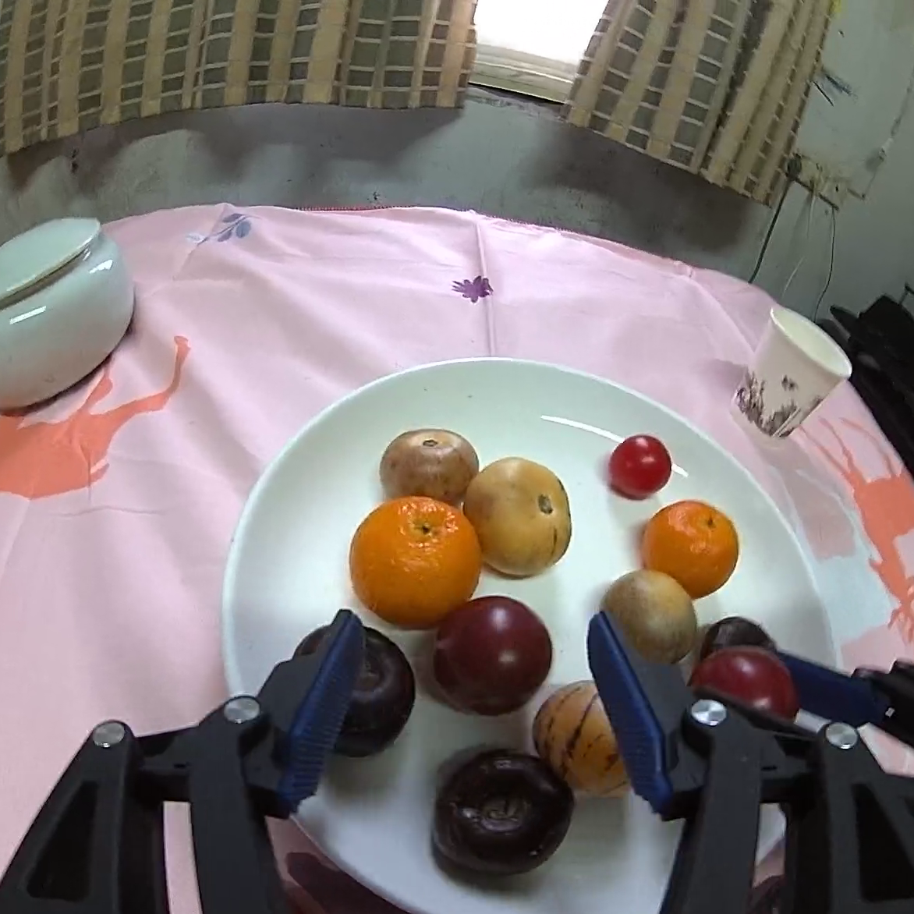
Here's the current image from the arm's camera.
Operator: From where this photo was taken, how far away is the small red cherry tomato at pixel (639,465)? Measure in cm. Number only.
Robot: 22.3
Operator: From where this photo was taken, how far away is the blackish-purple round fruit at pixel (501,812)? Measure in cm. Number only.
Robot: 11.6
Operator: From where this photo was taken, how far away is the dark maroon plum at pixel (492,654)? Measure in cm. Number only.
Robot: 13.6
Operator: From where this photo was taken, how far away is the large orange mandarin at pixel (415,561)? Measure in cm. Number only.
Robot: 15.1
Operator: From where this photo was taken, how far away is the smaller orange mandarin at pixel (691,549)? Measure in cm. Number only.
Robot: 18.5
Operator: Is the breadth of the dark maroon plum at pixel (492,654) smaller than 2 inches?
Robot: Yes.
